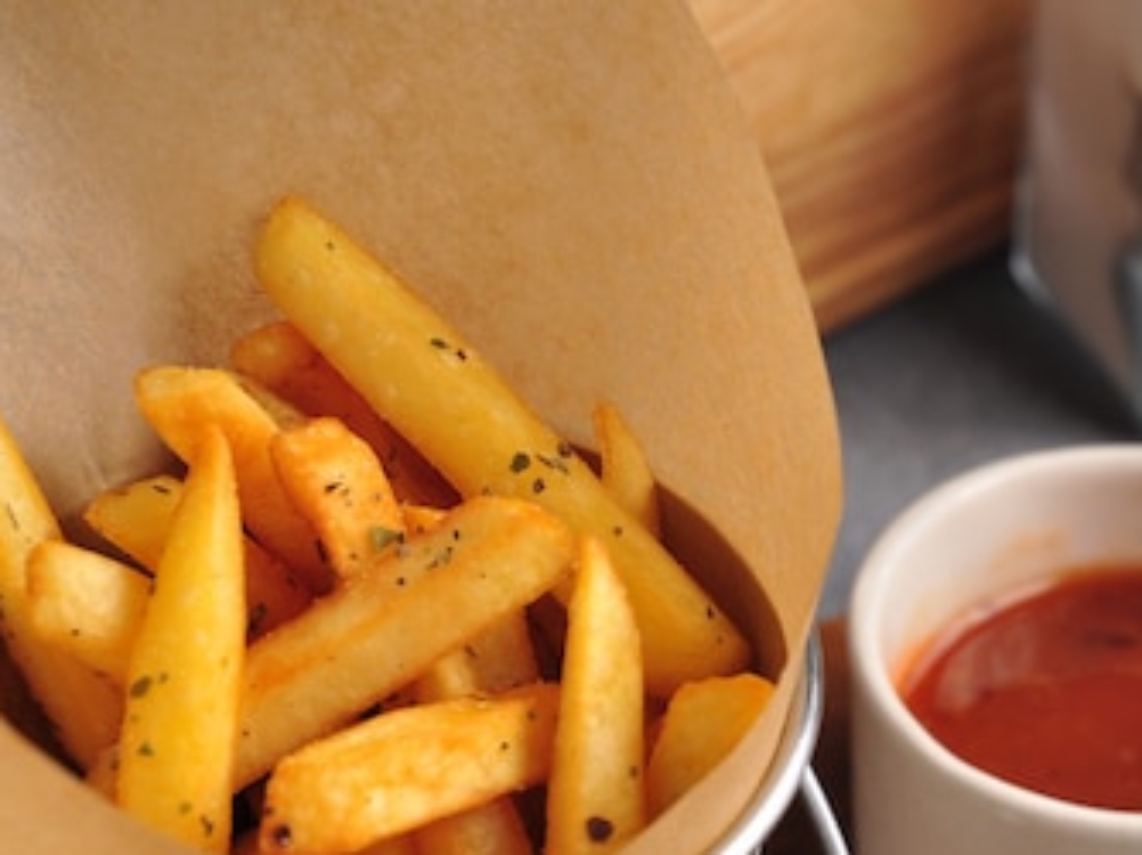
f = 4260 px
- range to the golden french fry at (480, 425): 44.6 cm
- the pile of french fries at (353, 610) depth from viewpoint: 42.2 cm
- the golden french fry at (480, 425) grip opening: 1.1 cm
